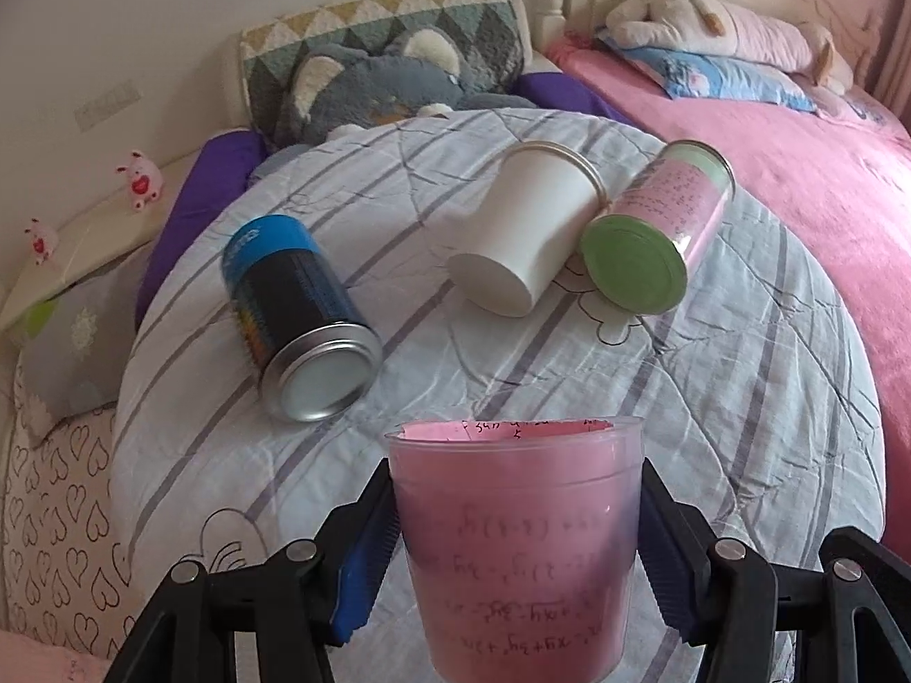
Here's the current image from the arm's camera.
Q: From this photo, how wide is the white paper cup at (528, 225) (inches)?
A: 2.4 inches
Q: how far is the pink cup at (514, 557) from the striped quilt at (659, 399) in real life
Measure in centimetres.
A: 16.1 centimetres
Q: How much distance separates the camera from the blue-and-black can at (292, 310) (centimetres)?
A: 17.3 centimetres
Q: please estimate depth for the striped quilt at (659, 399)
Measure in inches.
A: 8.6 inches
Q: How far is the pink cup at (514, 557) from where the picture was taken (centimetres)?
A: 7.9 centimetres
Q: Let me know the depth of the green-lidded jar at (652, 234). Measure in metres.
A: 0.204 metres
